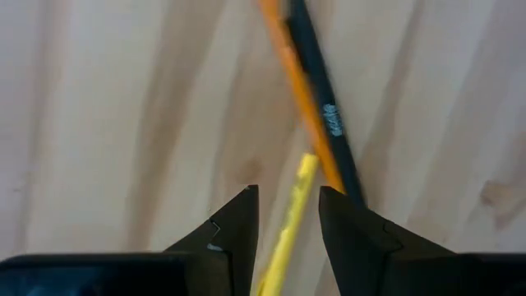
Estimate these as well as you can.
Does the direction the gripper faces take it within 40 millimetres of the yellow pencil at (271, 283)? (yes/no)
no

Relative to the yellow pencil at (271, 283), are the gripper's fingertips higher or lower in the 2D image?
higher

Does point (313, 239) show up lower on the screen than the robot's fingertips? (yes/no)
yes

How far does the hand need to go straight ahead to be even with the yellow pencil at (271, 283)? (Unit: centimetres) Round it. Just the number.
5

